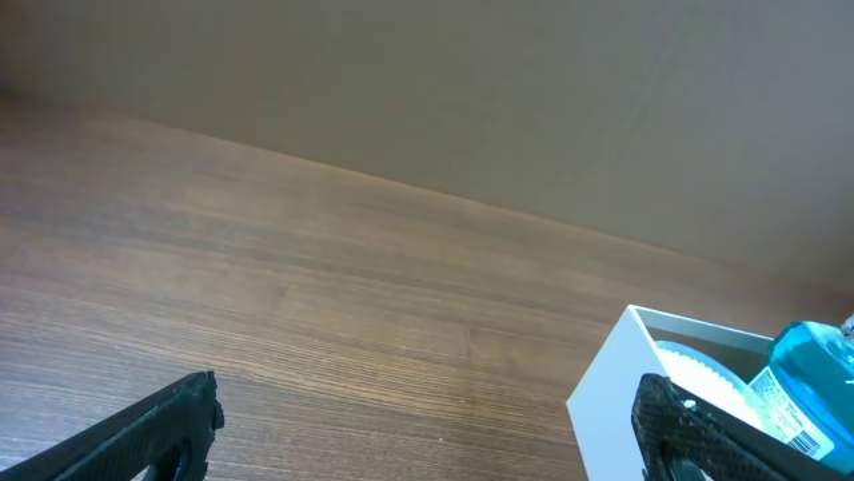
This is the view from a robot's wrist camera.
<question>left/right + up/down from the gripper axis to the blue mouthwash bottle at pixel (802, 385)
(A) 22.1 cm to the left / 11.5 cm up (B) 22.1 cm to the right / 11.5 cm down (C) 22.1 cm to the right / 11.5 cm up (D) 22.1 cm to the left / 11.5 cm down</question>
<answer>(B) 22.1 cm to the right / 11.5 cm down</answer>
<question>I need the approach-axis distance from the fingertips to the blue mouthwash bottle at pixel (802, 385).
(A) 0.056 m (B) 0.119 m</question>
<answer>(B) 0.119 m</answer>
